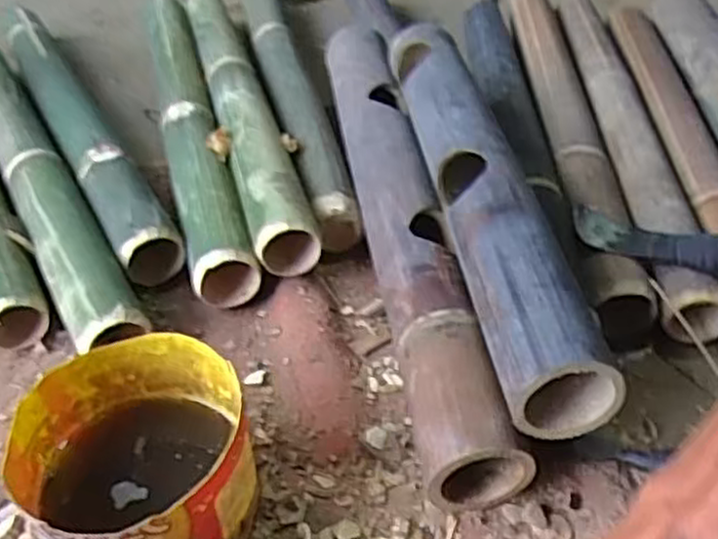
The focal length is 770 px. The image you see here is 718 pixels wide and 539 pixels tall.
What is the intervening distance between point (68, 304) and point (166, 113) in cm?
31.7

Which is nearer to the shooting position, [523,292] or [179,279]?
[523,292]

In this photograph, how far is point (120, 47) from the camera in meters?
1.139

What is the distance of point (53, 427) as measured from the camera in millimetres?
529

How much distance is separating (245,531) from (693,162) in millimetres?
558

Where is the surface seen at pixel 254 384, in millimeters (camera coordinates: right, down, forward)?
(-85, 93, 625)

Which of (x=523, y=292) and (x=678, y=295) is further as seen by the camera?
(x=678, y=295)

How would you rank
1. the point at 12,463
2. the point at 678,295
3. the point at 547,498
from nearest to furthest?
the point at 12,463
the point at 547,498
the point at 678,295

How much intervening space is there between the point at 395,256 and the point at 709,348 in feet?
0.913

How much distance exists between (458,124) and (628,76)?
330 mm

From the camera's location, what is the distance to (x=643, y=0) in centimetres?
110.6

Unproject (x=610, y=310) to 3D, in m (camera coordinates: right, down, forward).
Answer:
(0.208, 0.034, 0.637)

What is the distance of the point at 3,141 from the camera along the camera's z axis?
0.824m

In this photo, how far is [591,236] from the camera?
2.197 ft

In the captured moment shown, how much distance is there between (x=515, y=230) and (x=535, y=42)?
1.701 feet

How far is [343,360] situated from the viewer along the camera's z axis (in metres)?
0.634

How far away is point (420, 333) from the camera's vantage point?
569 millimetres

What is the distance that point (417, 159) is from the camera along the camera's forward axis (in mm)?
738

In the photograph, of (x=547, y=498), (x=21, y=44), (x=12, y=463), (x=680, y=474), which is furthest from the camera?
(x=21, y=44)

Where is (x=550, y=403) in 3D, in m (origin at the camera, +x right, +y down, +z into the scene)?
(0.124, 0.087, 0.498)

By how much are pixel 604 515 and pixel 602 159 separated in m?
0.377

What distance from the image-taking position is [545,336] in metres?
0.491

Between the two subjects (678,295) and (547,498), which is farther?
(678,295)
